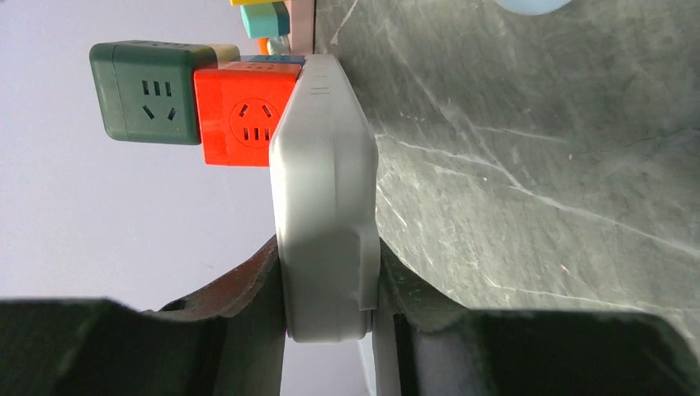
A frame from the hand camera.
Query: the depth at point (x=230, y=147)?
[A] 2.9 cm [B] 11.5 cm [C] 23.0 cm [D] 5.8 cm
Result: C
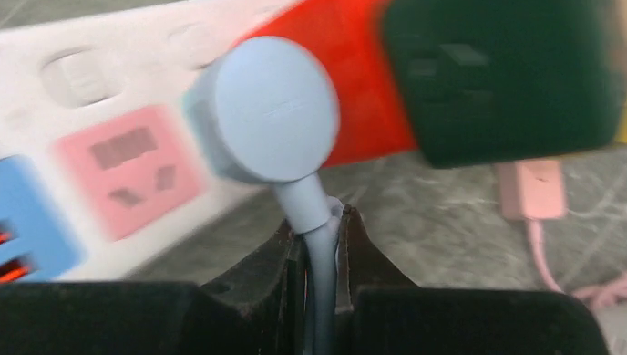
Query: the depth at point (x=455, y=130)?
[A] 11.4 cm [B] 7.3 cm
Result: A
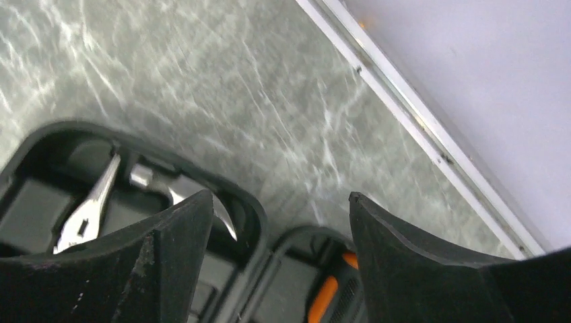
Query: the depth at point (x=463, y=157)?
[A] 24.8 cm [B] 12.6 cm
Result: A
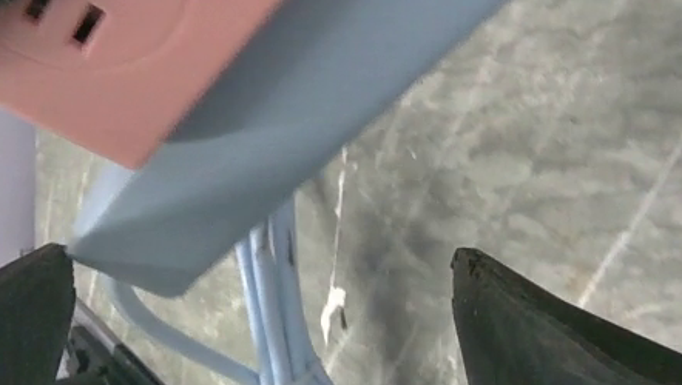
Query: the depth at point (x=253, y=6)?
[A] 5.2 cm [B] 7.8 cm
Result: B
